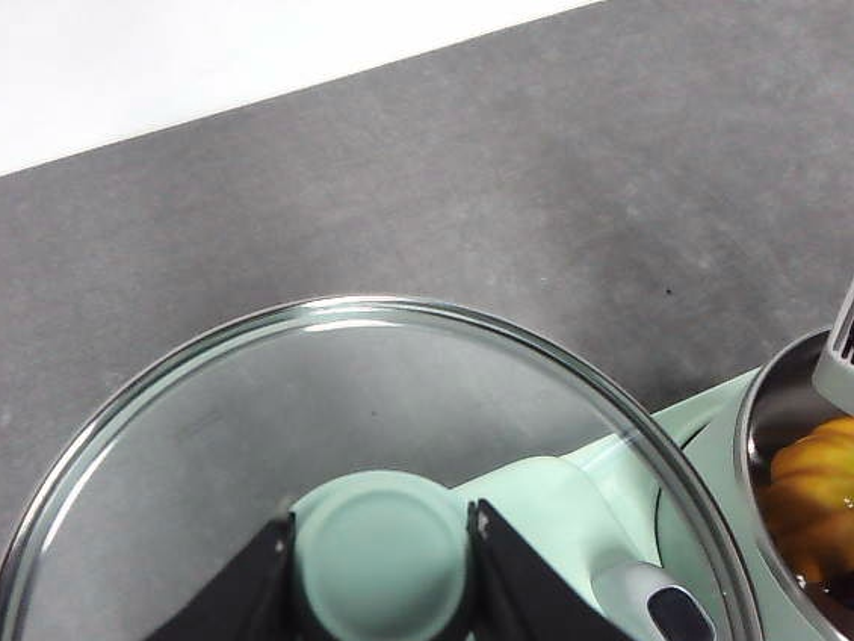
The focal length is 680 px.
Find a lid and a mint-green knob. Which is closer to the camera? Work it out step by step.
Lid: pixel (410, 396), depth ≈ 41.7 cm
Mint-green knob: pixel (380, 540), depth ≈ 10.5 cm
Compare the depths: 10.5 < 41.7
Closer: mint-green knob
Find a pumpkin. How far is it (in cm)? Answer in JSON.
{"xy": [806, 505], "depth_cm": 29.0}
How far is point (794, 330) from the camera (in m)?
0.458
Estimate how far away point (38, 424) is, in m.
0.418
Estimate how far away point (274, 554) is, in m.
0.101
